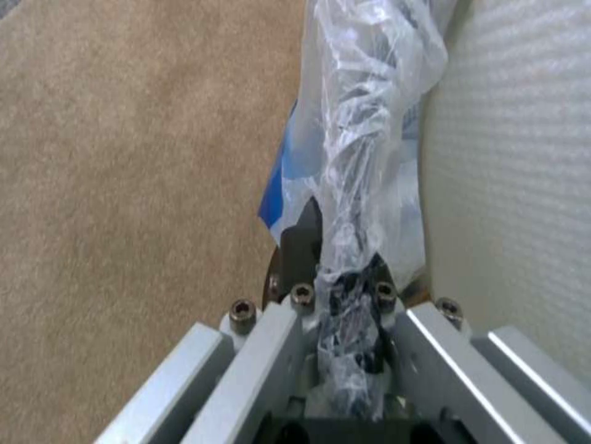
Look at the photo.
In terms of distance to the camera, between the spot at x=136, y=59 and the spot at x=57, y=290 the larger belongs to the spot at x=136, y=59.
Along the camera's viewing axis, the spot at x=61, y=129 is 0.427 m out.
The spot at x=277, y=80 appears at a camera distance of 0.570 m.
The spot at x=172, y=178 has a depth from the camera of 0.441 m.
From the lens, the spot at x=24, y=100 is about 0.430 m away.
